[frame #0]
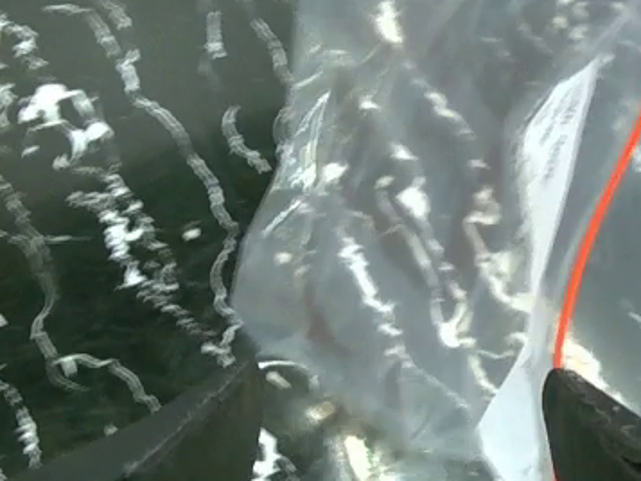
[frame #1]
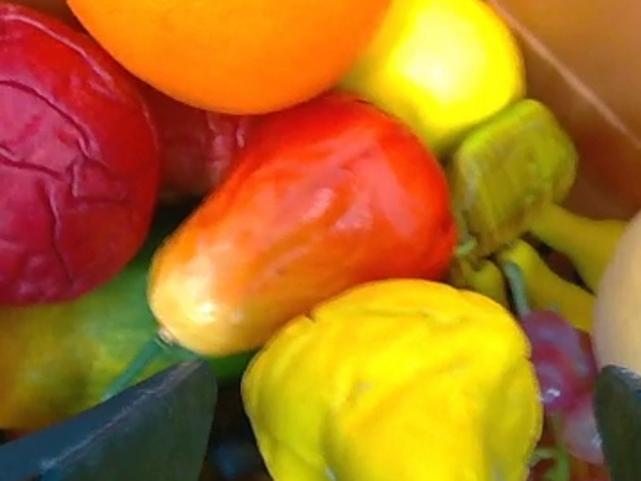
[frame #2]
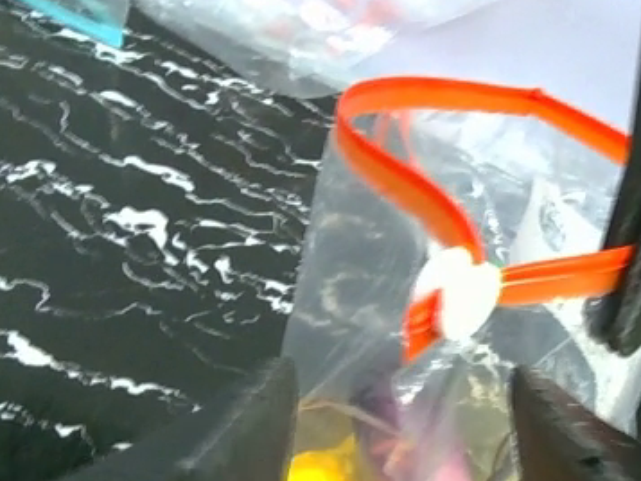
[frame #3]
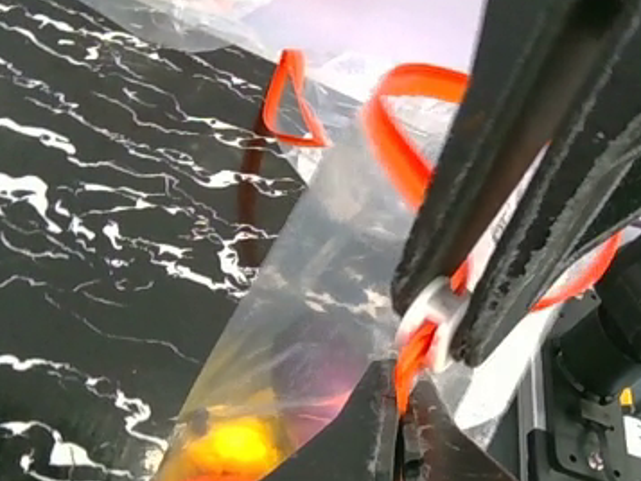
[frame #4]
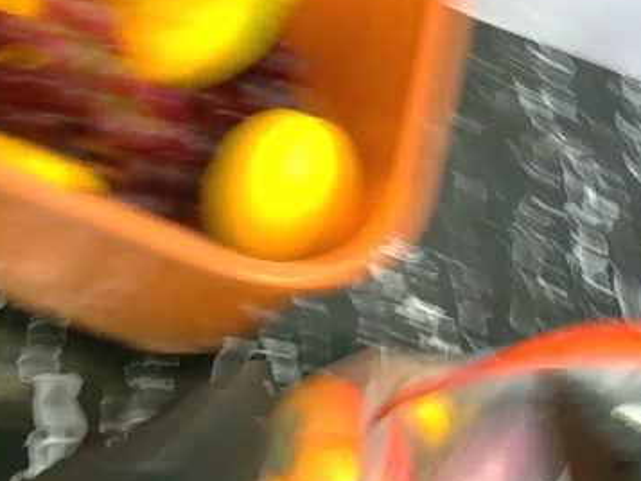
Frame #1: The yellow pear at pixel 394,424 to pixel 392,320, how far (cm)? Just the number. 2.6
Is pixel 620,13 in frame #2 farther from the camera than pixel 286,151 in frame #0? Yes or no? Yes.
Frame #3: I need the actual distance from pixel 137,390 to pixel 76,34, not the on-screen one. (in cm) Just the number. 32.6
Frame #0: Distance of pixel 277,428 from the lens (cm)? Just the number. 35.8
